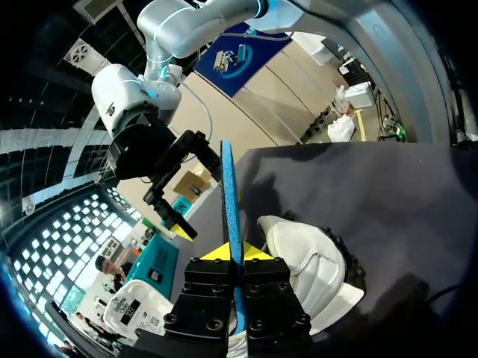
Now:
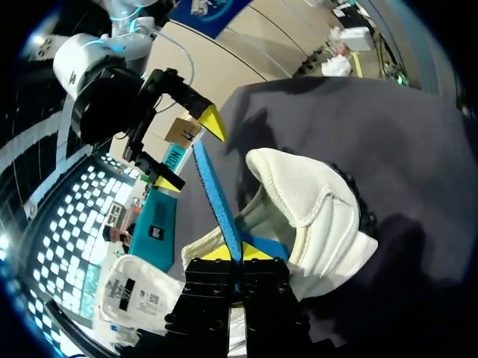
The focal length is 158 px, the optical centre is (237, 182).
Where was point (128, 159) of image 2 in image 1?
[148, 203]
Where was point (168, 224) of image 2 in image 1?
[167, 271]
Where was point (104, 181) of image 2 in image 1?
[106, 214]
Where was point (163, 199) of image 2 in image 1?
[165, 246]
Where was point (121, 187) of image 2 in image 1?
[121, 225]
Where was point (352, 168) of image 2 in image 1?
[346, 227]
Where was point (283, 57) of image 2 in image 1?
[292, 120]
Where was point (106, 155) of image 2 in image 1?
[112, 189]
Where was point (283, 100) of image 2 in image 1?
[290, 166]
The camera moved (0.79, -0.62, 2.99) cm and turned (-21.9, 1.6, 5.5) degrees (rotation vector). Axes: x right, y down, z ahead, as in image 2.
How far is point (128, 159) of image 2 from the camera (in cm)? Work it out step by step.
Match in image 1: (148, 203)
Lens distortion: too large to triangulate
Estimated depth ≈ 17.5 cm
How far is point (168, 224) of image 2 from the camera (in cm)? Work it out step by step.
Match in image 1: (167, 271)
Lens distortion: too large to triangulate
Estimated depth ≈ 55.4 cm
